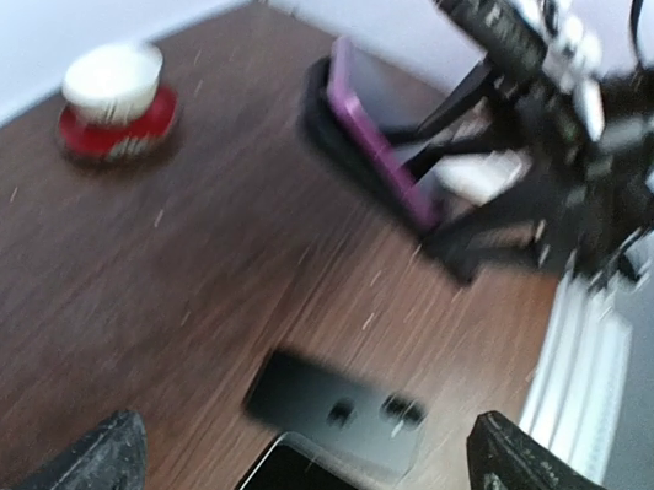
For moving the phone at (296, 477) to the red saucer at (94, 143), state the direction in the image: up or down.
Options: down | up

up

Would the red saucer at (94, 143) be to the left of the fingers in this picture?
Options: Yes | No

Yes

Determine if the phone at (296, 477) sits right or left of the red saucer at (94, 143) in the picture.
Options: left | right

right

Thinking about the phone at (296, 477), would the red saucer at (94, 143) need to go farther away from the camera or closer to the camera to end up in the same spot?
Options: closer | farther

closer

